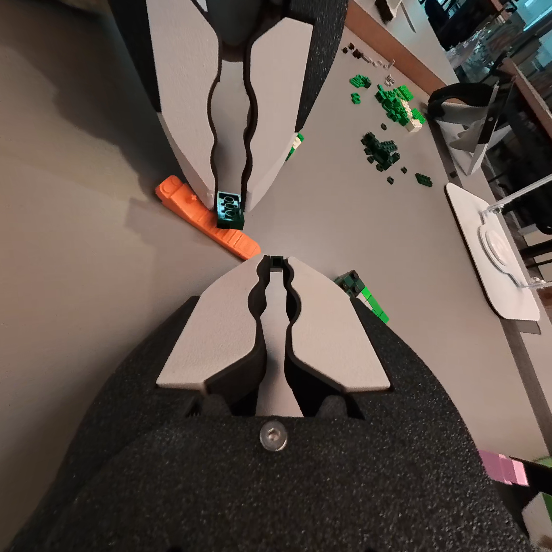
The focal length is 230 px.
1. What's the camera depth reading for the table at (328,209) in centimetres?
22.0
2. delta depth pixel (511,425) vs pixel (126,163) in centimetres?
9.7
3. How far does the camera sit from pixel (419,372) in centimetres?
6.7
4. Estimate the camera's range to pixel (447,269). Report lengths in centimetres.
28.8
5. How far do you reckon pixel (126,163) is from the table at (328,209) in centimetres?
16.1
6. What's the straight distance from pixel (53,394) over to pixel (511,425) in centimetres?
38.0
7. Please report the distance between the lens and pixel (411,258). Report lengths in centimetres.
25.8
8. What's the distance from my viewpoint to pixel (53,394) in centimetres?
9.5
